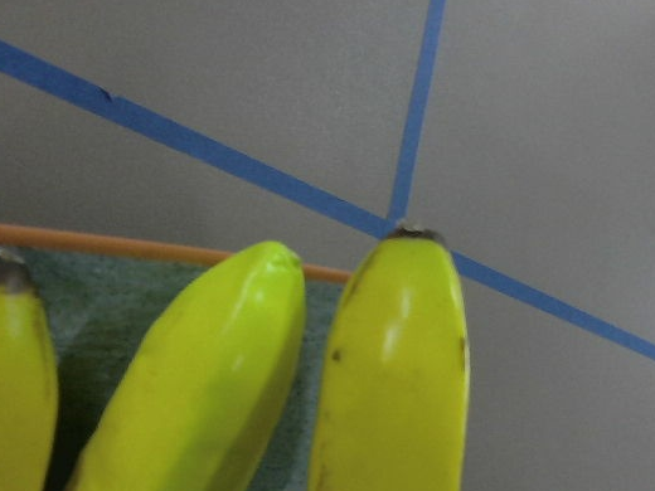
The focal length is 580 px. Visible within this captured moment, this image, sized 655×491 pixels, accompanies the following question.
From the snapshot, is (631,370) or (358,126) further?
(631,370)

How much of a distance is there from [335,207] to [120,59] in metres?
0.10

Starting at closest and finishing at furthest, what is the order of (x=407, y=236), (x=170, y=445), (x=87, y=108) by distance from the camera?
(x=170, y=445)
(x=407, y=236)
(x=87, y=108)

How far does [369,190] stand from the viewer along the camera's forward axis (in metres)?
0.27

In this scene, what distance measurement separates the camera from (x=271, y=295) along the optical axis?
13.3 cm

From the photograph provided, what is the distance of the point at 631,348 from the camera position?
1.221 feet

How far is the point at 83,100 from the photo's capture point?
0.20 metres

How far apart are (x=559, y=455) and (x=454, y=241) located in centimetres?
13.7

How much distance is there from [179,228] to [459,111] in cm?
16.7

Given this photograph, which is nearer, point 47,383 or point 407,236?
point 47,383

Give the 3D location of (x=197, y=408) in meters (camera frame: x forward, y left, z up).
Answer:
(0.119, 0.027, -0.033)

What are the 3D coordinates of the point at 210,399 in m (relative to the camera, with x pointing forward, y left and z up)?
(0.120, 0.024, -0.032)

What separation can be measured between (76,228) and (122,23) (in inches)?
3.07

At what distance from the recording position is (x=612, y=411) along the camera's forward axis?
1.157 feet

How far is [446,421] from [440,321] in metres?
0.02

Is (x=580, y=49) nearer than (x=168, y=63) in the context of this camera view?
No

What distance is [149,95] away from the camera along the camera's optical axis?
0.706 feet

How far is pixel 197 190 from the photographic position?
0.22 m

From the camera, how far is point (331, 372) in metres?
0.13

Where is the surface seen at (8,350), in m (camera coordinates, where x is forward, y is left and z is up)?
(0.115, 0.063, -0.021)

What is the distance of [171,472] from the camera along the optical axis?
0.383ft

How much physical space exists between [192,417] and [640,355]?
0.35m

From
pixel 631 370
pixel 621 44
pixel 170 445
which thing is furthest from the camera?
pixel 621 44
